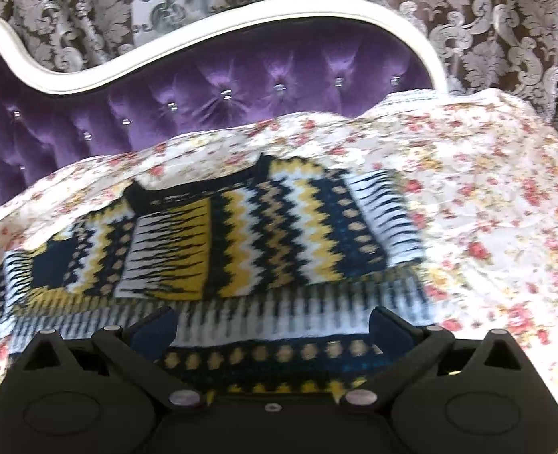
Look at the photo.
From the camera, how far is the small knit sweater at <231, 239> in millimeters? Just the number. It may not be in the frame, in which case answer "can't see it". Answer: 258
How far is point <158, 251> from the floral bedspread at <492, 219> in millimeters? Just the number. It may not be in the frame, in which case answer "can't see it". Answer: 333
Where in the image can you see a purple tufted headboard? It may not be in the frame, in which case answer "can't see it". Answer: <231, 90>
